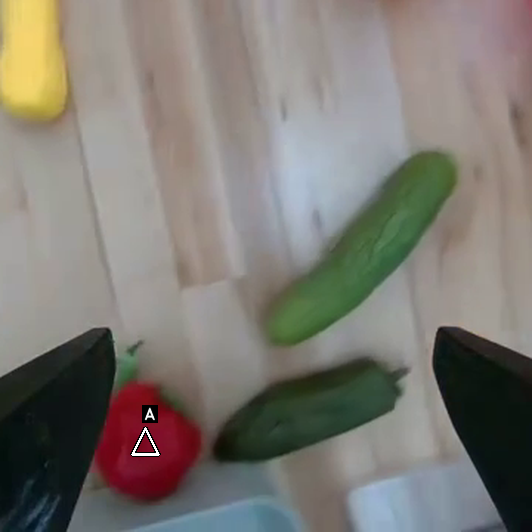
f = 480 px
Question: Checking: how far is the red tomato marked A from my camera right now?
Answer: 26.7 centimeters

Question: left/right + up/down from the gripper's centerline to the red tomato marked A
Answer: left: 5.9 centimeters, down: 12.8 centimeters

